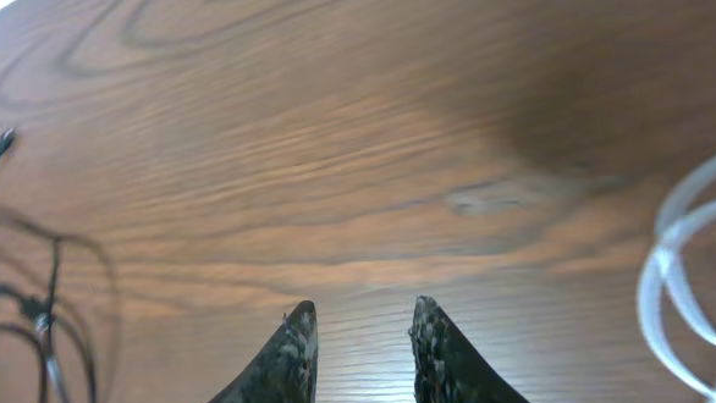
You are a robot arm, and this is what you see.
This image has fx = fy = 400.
Which would the camera see as farther away: the spot at (25, 358) or the spot at (648, 351)?
Answer: the spot at (25, 358)
Say which is nearer to the lens: the spot at (258, 126) or the spot at (585, 26).
Answer: The spot at (585, 26) is closest.
What is the distance between the camera and the spot at (535, 128)? Measure in m.
Answer: Depth: 0.211 m.
How far back from the lens is the spot at (253, 286)? Measure in m.
Answer: 0.272 m, roughly.
Check: the spot at (549, 60) nearer than 0.3 m to camera? Return a boolean.
Answer: true
Estimate the distance that separates the spot at (585, 26) and the spot at (25, 358). Measure in m.
Answer: Best guess: 0.513 m.
distance from the spot at (549, 60) to the spot at (535, 128)? Measure in m.
Answer: roughly 0.038 m
